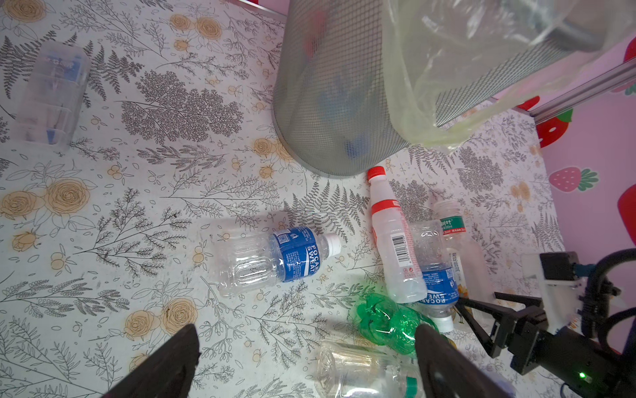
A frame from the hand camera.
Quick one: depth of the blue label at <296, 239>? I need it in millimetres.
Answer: ~277 mm.
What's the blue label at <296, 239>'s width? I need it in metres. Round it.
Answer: ~0.05 m.
